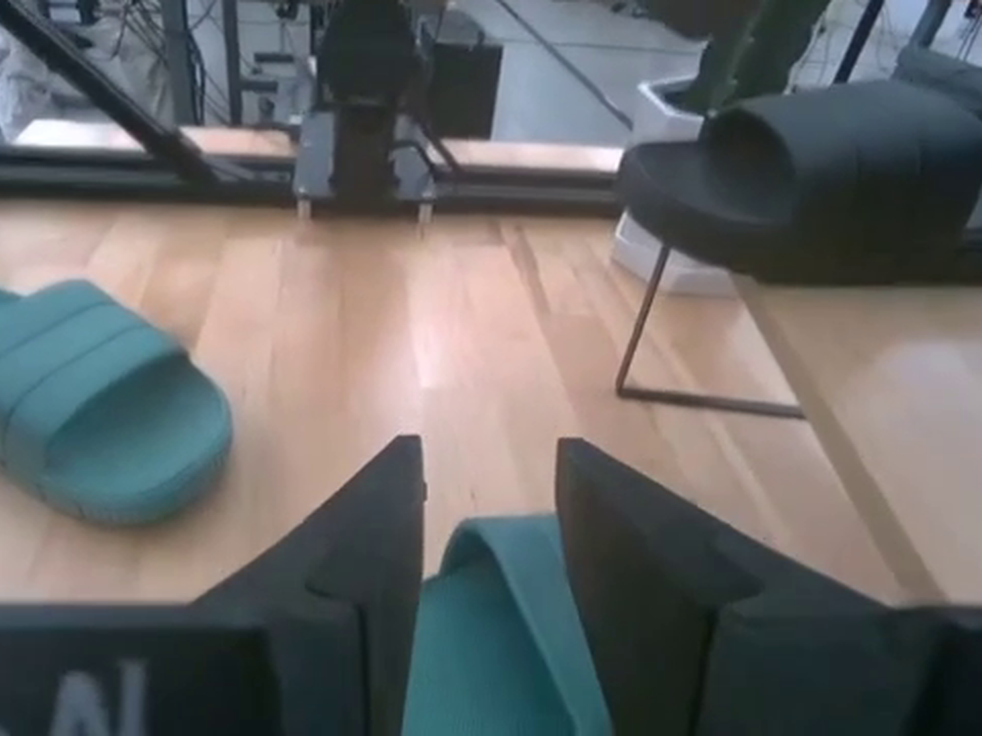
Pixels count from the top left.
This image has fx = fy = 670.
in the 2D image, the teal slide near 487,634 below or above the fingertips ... below
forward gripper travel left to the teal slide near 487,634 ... 0.11 m
